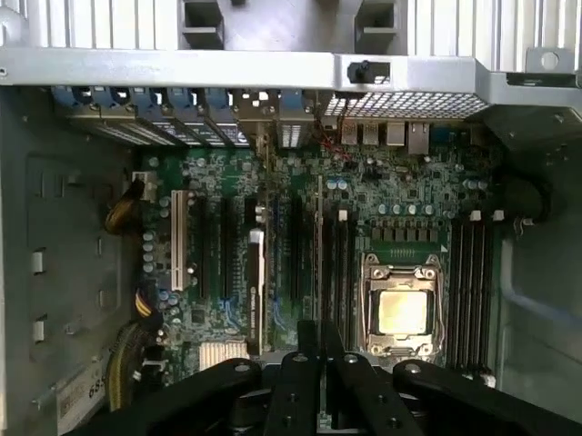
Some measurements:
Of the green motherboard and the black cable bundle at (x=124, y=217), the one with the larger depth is the green motherboard.
